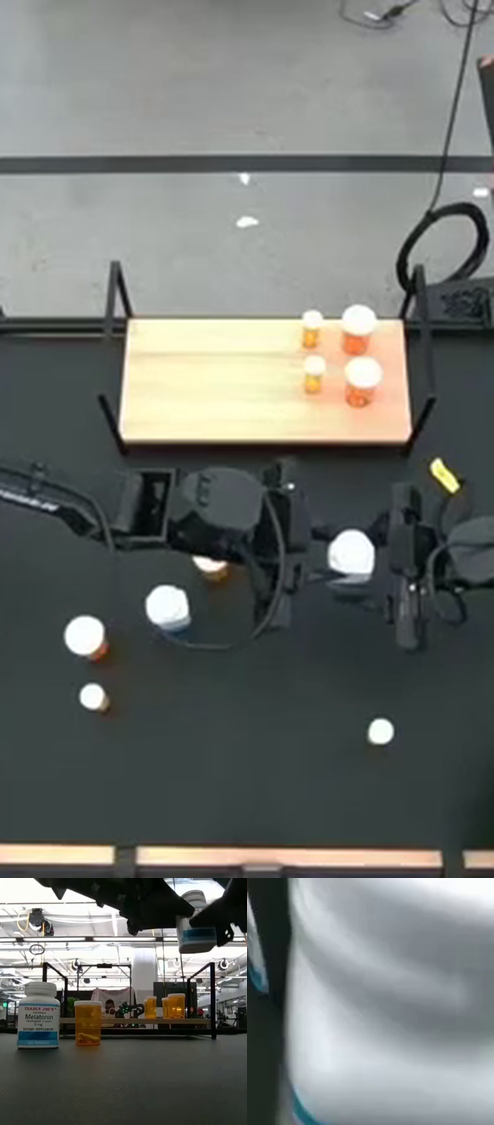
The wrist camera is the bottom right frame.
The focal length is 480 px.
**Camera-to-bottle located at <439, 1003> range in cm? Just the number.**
5.7

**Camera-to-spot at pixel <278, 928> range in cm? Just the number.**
8.5

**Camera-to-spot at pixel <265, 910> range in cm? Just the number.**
8.4

